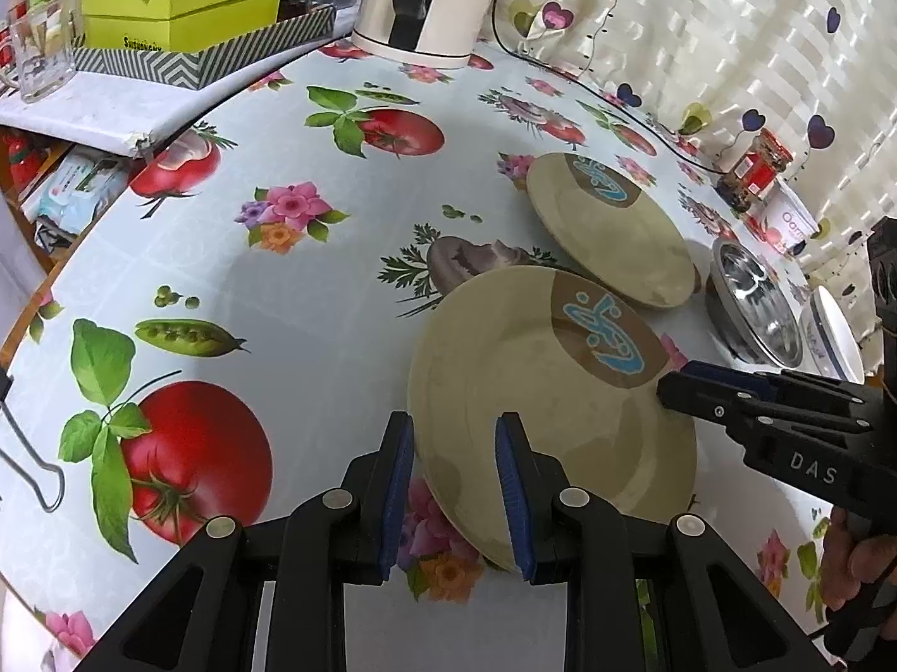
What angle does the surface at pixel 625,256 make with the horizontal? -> 2°.
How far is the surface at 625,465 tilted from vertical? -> 81°.
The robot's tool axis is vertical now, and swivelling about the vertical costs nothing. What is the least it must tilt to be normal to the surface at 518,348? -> 14°.
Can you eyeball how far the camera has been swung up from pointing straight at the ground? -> 35°.
